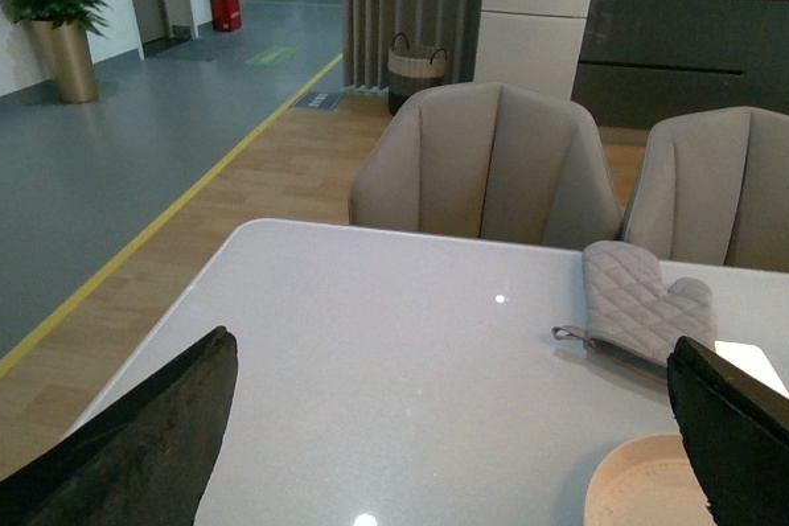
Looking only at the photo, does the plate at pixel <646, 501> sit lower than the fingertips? yes
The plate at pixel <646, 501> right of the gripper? yes
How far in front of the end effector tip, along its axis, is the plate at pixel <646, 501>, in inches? 7.7 in
